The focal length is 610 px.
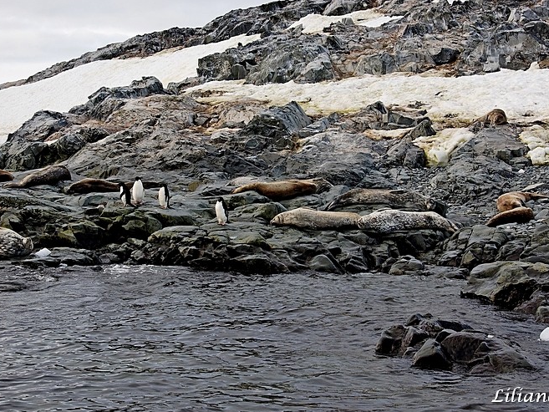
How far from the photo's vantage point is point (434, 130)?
2744 cm

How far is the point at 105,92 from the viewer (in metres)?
42.2

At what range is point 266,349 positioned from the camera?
25.6 feet

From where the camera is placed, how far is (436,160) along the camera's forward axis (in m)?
24.6

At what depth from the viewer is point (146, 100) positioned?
3750cm

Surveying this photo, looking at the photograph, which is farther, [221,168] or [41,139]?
[41,139]

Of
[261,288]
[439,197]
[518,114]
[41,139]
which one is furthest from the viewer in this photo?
[41,139]

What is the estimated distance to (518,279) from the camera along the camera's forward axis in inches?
399

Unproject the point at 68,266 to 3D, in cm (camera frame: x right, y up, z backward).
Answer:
(-449, -131, -1325)

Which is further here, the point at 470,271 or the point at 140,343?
the point at 470,271

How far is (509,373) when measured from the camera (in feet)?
22.1

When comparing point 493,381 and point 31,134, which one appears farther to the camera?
point 31,134

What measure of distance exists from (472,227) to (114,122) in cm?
2362

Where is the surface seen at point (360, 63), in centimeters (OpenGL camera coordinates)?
(583, 963, -4179)

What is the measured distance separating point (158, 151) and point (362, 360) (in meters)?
19.0

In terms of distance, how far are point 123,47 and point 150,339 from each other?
62428mm

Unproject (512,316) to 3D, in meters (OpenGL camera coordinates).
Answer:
(3.54, -1.64, -9.26)

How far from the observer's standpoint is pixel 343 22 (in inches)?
2152

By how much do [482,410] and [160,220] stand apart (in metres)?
11.3

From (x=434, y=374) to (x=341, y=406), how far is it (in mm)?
1385

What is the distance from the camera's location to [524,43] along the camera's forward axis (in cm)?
3637

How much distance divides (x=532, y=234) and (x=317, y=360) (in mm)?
8187

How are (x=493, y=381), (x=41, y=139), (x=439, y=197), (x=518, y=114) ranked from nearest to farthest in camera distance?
(x=493, y=381) → (x=439, y=197) → (x=518, y=114) → (x=41, y=139)
